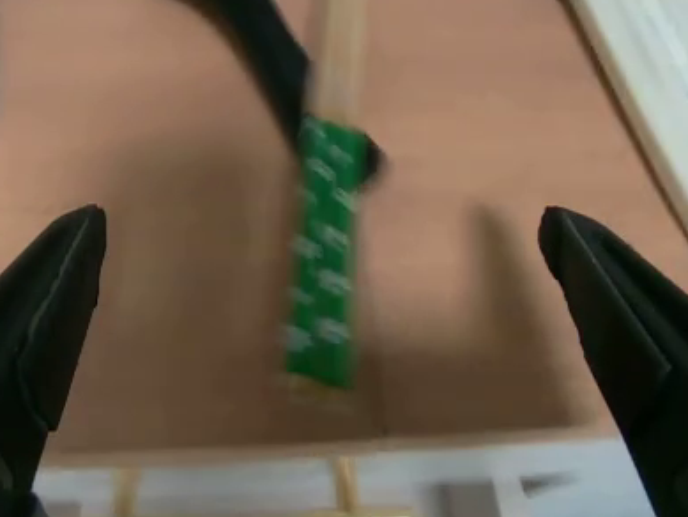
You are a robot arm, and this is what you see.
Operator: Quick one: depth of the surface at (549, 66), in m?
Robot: 0.218
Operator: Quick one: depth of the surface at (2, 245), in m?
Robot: 0.165
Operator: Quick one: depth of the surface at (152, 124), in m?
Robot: 0.190
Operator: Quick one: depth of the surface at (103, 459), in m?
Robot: 0.138
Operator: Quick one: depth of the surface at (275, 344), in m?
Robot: 0.157
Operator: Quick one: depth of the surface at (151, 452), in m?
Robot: 0.142
